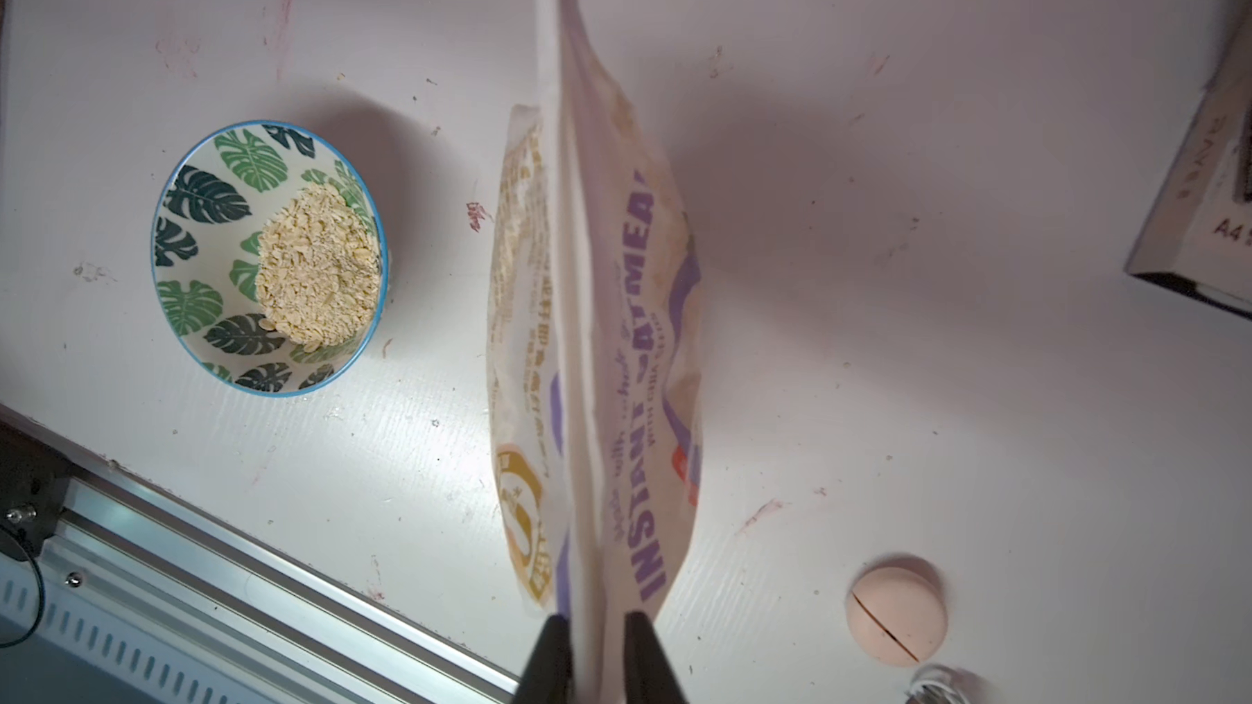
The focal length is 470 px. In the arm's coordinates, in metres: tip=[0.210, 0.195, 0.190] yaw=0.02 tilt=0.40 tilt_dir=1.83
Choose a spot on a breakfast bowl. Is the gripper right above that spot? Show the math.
Breakfast bowl: at (205, 206)
Spot straight below the gripper: (624, 443)
Gap right in the image ≈ -0.214 m
Gap up in the image ≈ 0.119 m
Image right, in the arm's axes = (cos(yaw), sin(yaw)) = (cos(0.02), sin(0.02)) = (1.000, 0.020)
Image up, in the arm's axes = (-sin(yaw), cos(yaw)) = (-0.020, 1.000)
Move = gap right × image right + gap up × image up = -0.214 × (1.000, 0.020) + 0.119 × (-0.020, 1.000) = (-0.216, 0.115) m
Goal = tip + move = (0.210, 0.195) + (-0.216, 0.115) = (-0.006, 0.310) m
Length of the move = √((-0.216)² + 0.115²) = 0.245 m
Lined up (within 0.02 m)? 0.245 ≥ 0.02, so no
